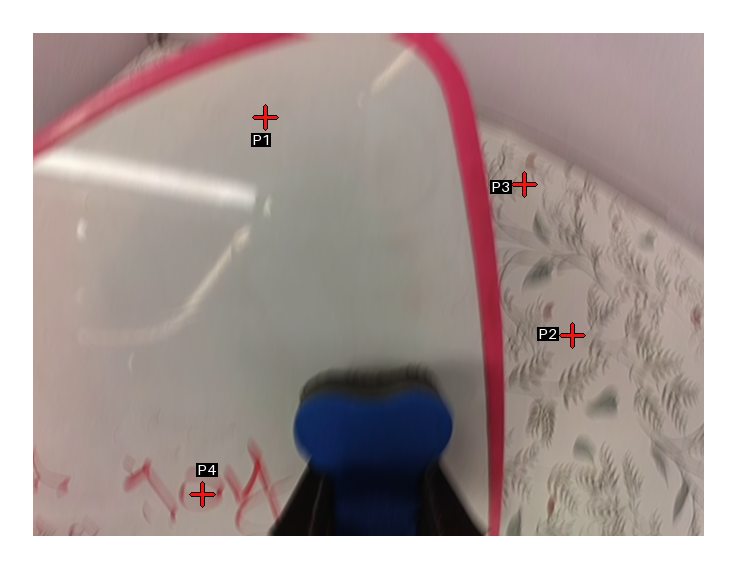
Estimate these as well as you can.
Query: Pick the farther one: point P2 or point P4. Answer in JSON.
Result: {"estimate": "point P2"}
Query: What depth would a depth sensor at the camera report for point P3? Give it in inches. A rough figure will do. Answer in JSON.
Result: {"estimate_in": 12}
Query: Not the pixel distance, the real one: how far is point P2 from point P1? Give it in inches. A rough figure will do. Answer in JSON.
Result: {"estimate_in": 11}
